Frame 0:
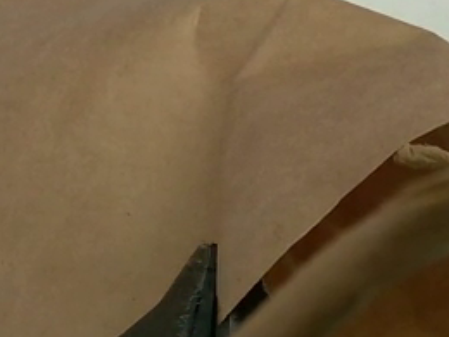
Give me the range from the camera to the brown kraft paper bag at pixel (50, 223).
31.9 cm
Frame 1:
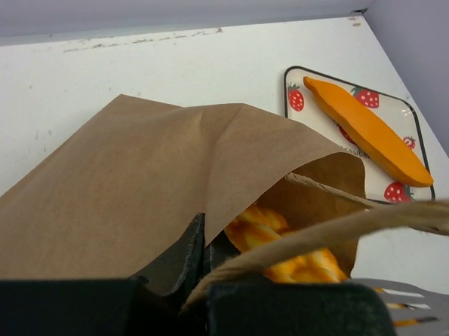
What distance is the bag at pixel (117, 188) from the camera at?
29.0 cm
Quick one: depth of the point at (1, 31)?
43.1 cm
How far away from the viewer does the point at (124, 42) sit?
49.3 cm
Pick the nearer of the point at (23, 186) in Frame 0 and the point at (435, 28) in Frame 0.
the point at (23, 186) in Frame 0
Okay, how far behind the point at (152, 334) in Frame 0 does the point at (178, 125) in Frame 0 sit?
23.5 cm
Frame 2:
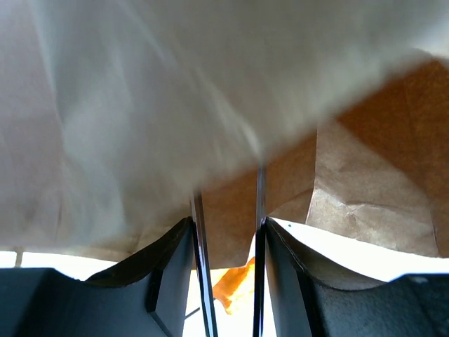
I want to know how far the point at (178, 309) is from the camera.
8.9 cm
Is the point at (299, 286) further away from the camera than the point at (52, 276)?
yes
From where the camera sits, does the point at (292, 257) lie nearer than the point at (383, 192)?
yes
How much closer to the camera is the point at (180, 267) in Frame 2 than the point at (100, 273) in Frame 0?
22.6 cm
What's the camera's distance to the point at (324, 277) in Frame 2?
6.7 cm
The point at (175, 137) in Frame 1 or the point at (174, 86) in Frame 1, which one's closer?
the point at (175, 137) in Frame 1
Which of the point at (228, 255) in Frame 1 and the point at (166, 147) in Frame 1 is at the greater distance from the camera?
the point at (166, 147) in Frame 1
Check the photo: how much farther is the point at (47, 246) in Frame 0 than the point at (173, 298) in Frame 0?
20.2 cm
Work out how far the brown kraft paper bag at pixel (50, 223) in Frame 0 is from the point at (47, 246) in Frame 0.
1.1 cm
